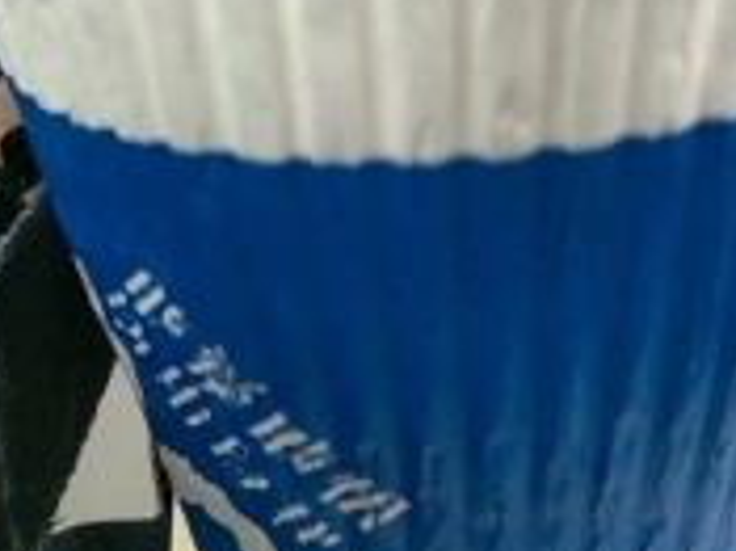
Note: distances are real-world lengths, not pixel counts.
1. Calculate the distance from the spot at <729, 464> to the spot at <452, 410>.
27 mm.
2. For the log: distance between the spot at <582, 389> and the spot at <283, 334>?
21 mm.
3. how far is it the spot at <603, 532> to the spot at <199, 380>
34 mm.
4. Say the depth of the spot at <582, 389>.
64 mm.
